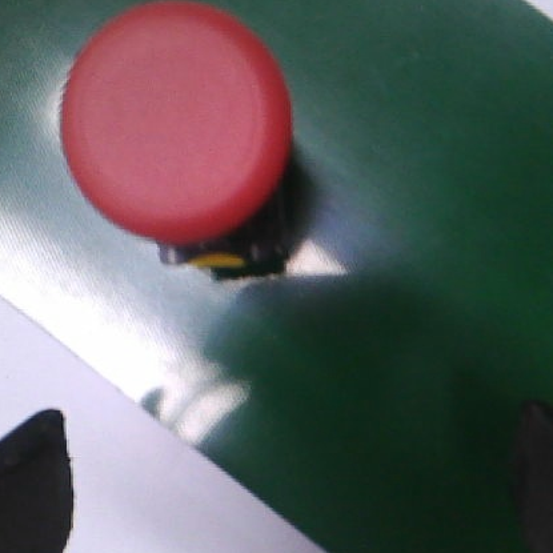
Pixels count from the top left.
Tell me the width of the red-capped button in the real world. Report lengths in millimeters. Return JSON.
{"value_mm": 35}
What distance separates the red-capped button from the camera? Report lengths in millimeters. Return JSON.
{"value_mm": 96}
